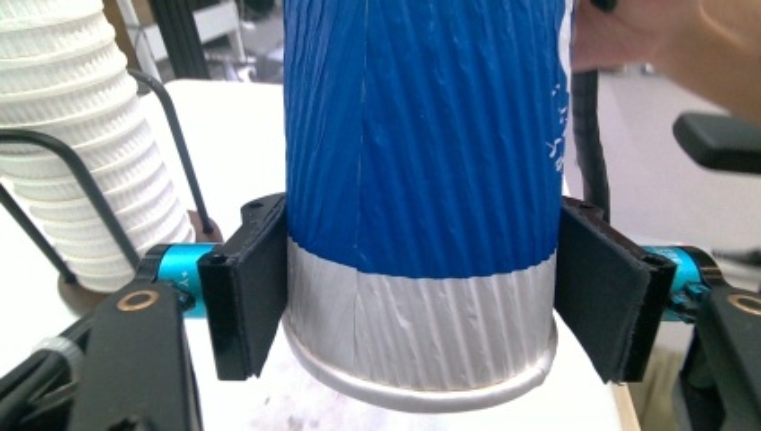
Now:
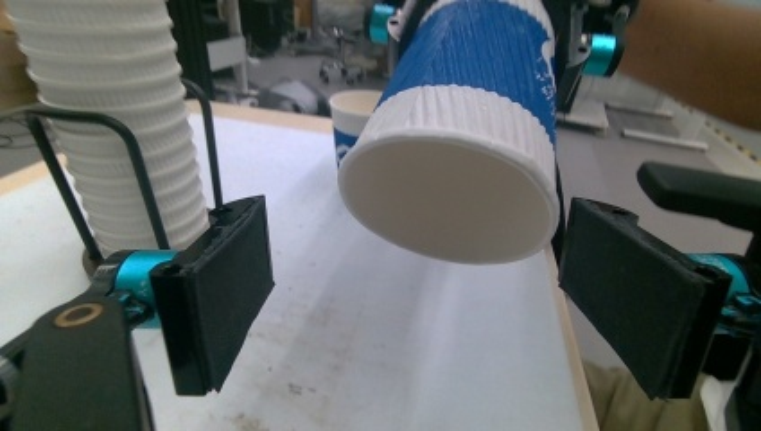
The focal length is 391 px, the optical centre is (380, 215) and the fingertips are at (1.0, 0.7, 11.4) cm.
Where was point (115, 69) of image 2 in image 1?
[35, 73]
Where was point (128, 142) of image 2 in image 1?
[69, 160]
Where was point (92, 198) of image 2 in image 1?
[48, 223]
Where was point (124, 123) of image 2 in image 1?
[61, 137]
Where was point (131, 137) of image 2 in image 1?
[72, 154]
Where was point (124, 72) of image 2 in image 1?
[47, 76]
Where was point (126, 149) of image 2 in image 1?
[68, 168]
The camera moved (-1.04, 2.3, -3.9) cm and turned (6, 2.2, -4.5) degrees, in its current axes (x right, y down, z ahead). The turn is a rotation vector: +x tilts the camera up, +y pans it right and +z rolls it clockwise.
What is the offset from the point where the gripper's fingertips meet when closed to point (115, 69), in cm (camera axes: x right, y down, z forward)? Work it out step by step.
In image 1: (35, 73)
Lens distortion: small
With the camera's turn undone = (35, 73) rotated by (-6, -2.2, 4.5) degrees = (31, 87)
Disparity in x = 31 - 115 = -84 px
Pixels from centre = 31 - 380 = -349 px
Depth = (focal length · move right - pixels from centre · move ahead) / disparity = (391 · (-1.04) - (-349) · (-3.9)) / (-84) = (-406.64 - 1361.1) / (-84) = -1767.74 / (-84) = 21.0 cm
Right of the camera ≈ -14.4 cm
Down from the camera ≈ -8.0 cm
From the fingertips = (right, down, depth) - fingertips = (-14.4, -8.0, 21.0) - (1.0, 0.7, 11.4) = (-15.4, -8.7, 9.6) cm
Would closing now pinch that exact spot? no
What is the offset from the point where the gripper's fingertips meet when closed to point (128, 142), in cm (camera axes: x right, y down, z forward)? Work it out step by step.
In image 1: (69, 160)
Lens distortion: small
With the camera's turn undone = (69, 160) rotated by (-6, -2.2, 4.5) degrees = (52, 175)
Disparity in x = 52 - 128 = -76 px
Pixels from centre = 52 - 380 = -328 px
Depth = (focal length · move right - pixels from centre · move ahead) / disparity = (391 · (-1.04) - (-328) · (-3.9)) / (-76) = (-406.64 - 1279.2) / (-76) = -1685.84 / (-76) = 22.2 cm
Right of the camera ≈ -14.5 cm
Down from the camera ≈ -4.2 cm
From the fingertips = (right, down, depth) - fingertips = (-14.5, -4.2, 22.2) - (1.0, 0.7, 11.4) = (-15.5, -4.9, 10.8) cm
Would closing now pinch that exact spot? no
